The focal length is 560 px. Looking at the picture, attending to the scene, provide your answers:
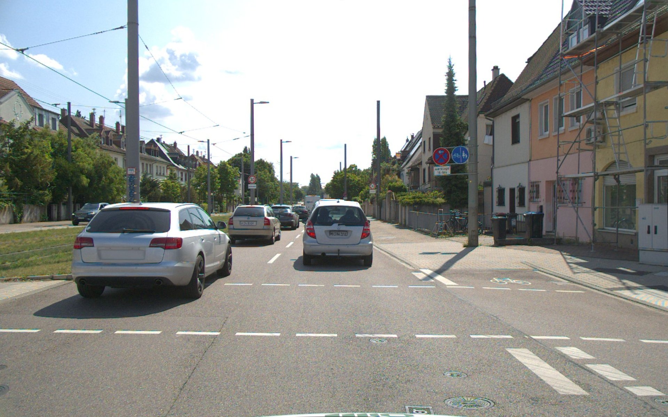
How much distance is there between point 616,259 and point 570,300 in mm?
6073

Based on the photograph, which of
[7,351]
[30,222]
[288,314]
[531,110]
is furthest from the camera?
[30,222]

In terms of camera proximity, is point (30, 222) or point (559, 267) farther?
point (30, 222)

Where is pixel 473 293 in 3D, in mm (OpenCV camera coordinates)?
(2352, 1475, 9882)

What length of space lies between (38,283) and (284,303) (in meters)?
4.99

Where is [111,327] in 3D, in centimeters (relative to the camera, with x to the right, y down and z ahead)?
(-283, 145, 697)

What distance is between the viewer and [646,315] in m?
8.40

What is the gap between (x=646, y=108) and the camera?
16.5 metres

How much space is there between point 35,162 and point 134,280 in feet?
151

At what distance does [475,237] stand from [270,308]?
16.3 m

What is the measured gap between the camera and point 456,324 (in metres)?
7.35

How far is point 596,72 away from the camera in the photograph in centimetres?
1958

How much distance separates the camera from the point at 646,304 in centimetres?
939

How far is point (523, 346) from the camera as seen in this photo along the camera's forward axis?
20.4 feet

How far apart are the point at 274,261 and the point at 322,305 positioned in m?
6.51

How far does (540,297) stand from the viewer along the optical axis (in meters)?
9.76

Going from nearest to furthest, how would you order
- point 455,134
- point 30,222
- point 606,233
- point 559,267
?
point 559,267 → point 606,233 → point 455,134 → point 30,222

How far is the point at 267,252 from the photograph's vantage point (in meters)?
18.0

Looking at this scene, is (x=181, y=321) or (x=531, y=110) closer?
(x=181, y=321)

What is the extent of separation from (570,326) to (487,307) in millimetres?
1418

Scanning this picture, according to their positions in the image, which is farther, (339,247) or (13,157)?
(13,157)

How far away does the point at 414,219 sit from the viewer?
109ft

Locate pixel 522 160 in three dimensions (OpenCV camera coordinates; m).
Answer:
(8.83, -2.06, 27.16)
